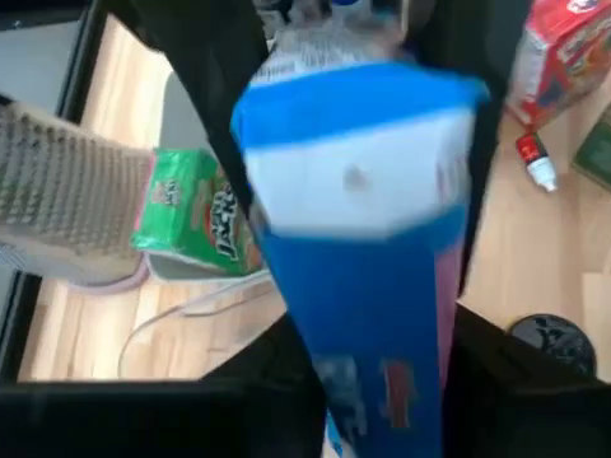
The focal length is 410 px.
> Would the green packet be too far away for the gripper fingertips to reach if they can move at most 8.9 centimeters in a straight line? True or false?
True.
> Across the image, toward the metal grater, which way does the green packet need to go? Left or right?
left
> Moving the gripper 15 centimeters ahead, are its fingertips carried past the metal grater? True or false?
False.
